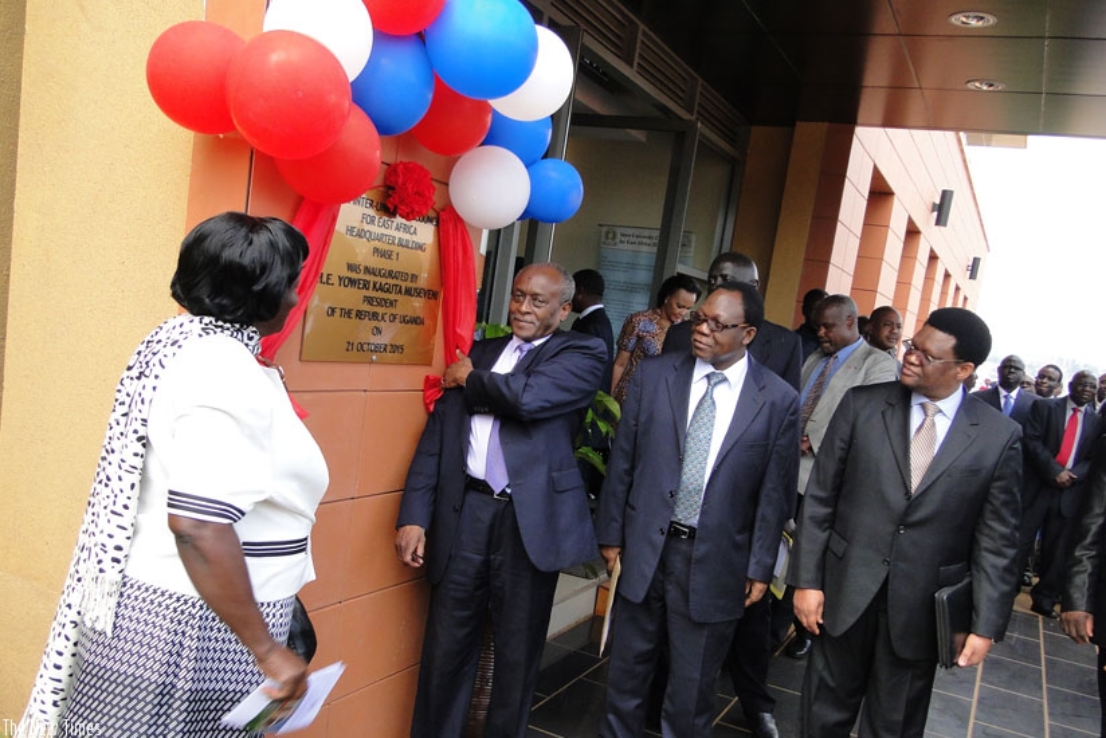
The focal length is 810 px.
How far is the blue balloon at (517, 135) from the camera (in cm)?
275.4
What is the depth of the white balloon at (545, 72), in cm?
239.6
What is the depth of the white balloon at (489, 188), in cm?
262.9
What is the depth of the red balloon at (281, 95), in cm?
168.4
